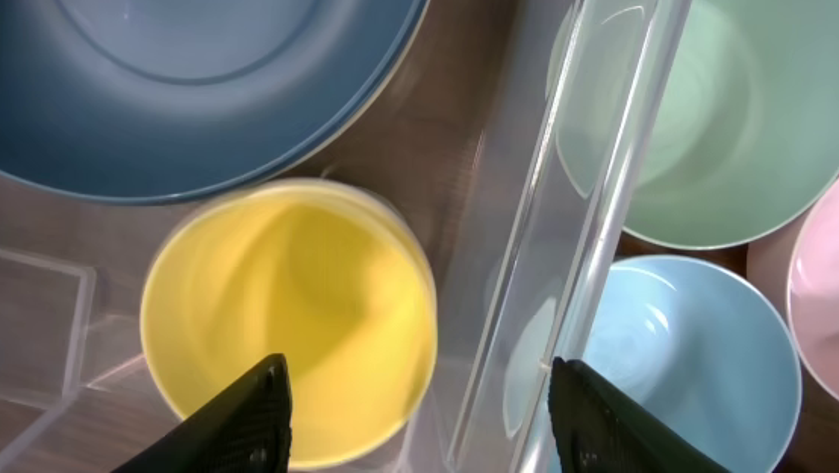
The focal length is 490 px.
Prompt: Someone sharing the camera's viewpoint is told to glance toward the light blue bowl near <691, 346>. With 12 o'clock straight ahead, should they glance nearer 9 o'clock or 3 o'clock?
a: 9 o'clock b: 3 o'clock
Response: b

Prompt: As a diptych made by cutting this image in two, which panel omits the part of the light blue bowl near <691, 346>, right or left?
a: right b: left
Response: b

